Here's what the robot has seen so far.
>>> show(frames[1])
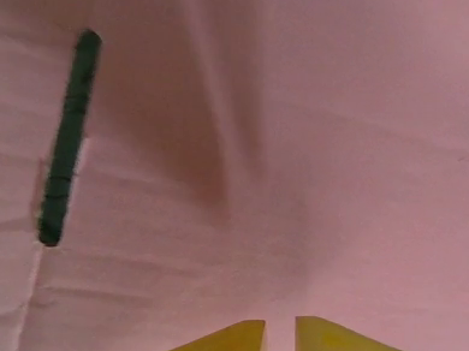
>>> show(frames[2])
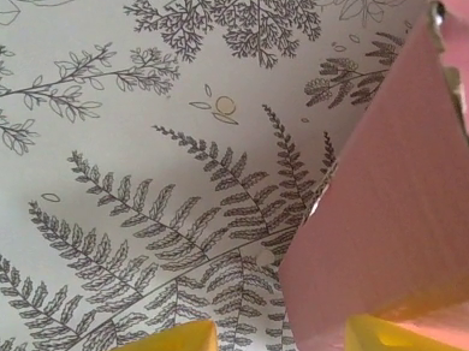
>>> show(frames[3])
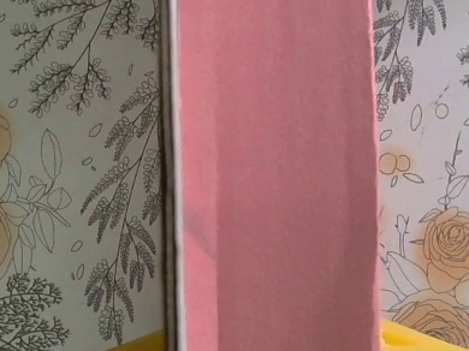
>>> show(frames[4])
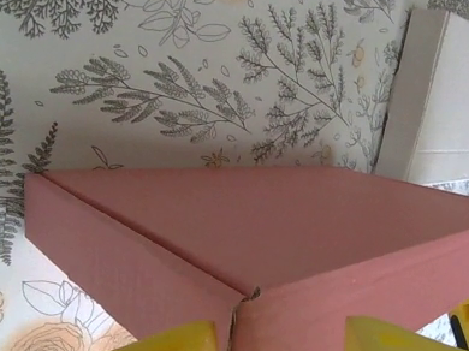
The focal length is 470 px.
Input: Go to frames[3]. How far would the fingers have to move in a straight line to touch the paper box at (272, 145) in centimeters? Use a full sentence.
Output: The separation between the fingertips and the paper box at (272, 145) measures 5.0cm.
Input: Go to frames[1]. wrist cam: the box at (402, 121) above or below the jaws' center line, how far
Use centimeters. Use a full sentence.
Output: In the gripper frame, the vertical correction needed to align with the box at (402, 121) is 3.0cm up.
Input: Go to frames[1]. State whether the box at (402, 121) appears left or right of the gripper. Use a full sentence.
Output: Relative to the gripper, the box at (402, 121) is on the right.
